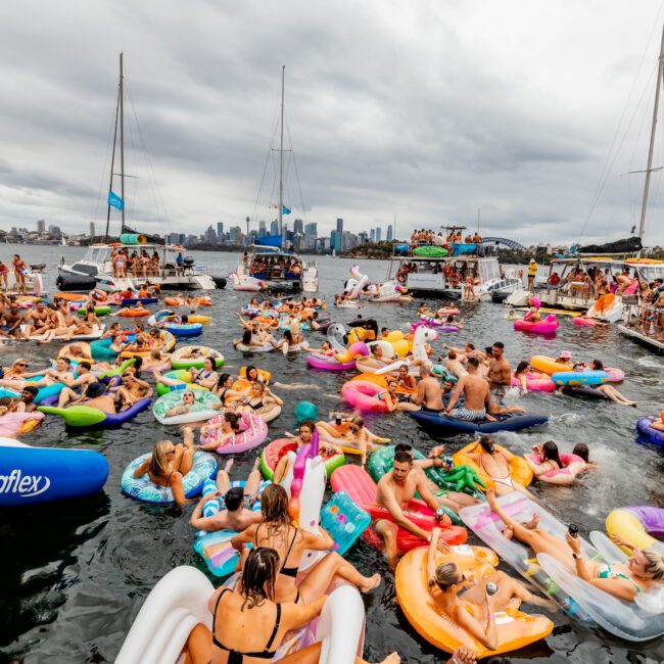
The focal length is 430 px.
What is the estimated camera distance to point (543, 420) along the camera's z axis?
9938mm

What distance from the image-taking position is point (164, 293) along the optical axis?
31.0 meters

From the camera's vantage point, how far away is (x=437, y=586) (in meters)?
4.68

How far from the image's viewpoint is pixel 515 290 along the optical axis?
34.4 m

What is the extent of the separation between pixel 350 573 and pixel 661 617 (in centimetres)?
323

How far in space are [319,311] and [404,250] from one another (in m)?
12.8

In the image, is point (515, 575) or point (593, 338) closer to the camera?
point (515, 575)

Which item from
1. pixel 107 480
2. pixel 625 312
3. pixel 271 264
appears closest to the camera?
pixel 107 480

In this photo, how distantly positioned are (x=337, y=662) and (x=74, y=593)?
3.65 m

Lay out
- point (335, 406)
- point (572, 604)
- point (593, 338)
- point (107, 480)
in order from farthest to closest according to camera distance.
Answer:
point (593, 338) → point (335, 406) → point (107, 480) → point (572, 604)

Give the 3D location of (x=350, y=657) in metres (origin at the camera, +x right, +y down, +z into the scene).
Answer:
(0.14, 2.36, 3.15)

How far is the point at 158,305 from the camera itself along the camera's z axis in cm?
2595

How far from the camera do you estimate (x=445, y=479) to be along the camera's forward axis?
722 cm

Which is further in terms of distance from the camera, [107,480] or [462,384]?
[462,384]

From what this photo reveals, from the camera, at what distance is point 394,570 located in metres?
5.42

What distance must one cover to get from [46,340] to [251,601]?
16.2 meters

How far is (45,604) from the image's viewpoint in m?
4.84

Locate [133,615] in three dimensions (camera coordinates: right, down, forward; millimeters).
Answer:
(-2165, 3089, 4734)

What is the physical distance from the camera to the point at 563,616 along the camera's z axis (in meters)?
4.86

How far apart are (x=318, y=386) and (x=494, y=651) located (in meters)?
8.78

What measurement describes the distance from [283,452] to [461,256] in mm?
30738

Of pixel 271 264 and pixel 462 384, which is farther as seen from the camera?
pixel 271 264

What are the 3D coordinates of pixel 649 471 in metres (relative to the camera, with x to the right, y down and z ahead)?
(6.05, 2.66, 8.28)
